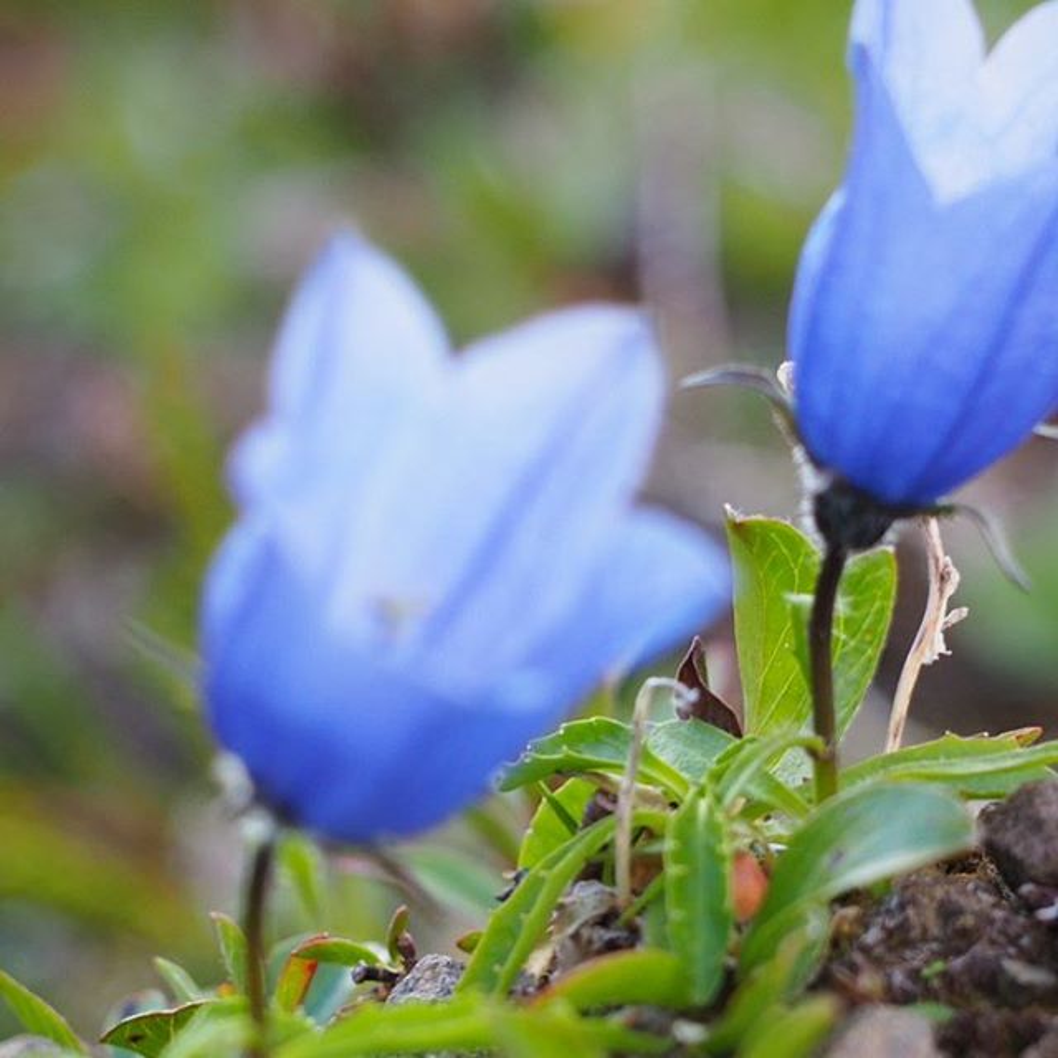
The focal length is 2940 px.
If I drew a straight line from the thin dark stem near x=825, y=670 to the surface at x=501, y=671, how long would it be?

0.029m.

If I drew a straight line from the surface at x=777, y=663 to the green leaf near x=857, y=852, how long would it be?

0.030m.

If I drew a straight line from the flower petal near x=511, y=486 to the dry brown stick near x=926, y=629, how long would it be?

0.050m.

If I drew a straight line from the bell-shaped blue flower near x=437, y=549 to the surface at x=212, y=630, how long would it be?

0.013m.

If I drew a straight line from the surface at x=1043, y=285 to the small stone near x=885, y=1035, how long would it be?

0.044m.

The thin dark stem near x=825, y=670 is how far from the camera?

0.176m.

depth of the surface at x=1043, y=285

0.169m.

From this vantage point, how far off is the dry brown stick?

0.196m.

